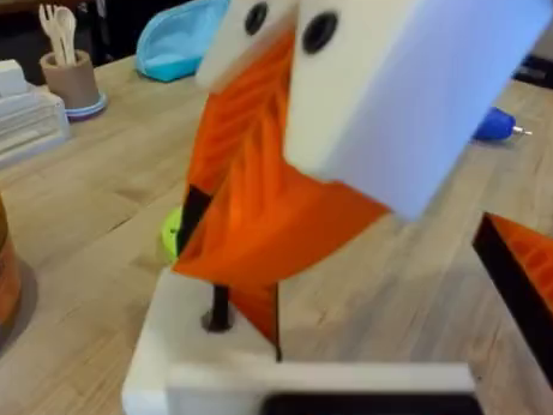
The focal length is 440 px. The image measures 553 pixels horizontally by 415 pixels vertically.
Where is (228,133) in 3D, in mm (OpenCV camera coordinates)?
(-17, -27, 158)

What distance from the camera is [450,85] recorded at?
9.8 cm

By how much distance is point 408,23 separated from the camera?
0.289ft

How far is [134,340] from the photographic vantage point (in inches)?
12.64

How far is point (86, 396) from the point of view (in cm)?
28.5

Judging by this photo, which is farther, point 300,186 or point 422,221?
point 422,221

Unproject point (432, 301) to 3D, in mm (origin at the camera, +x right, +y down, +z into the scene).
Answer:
(135, 82, 379)

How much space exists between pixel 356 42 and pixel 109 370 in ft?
0.940

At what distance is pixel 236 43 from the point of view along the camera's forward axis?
0.154 m

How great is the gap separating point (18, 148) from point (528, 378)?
538 mm

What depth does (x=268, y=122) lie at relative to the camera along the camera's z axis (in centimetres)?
12.7

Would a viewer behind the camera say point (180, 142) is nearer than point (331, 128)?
No

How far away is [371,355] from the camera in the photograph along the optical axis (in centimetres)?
33.0

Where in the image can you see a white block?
(180, 340)

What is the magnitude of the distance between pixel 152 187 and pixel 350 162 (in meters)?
0.400

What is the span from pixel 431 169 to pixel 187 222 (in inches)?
3.34

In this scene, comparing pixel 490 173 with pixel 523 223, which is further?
pixel 490 173

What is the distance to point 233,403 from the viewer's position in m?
0.096
